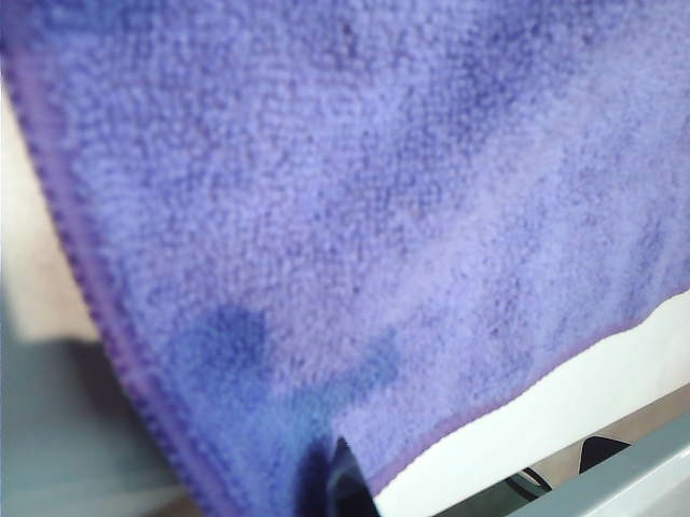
Query: how far away is the surface at (133, 274) from the cloth @ (356, 215)
Result: 3.8 cm
Query: how far away is the surface at (443, 294) from the surface at (398, 207)
Result: 2.8 cm
Query: how far away is the surface at (633, 235) from the surface at (1, 290)
Result: 15.6 cm
Query: how far away is the surface at (216, 22) from the surface at (66, 441)
Result: 6.9 cm
